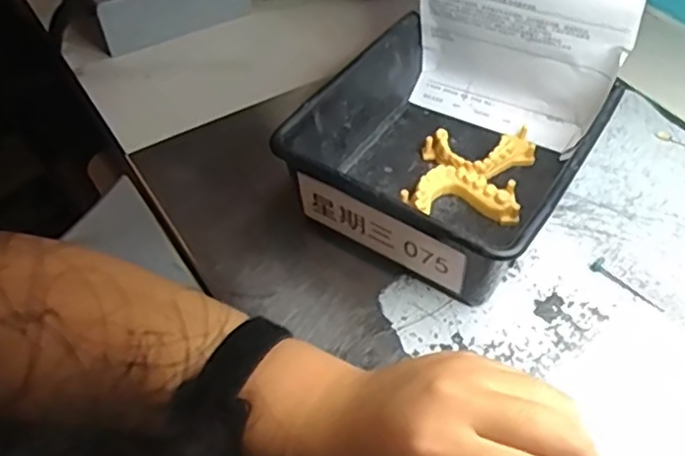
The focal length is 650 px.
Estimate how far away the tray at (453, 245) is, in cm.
42.2
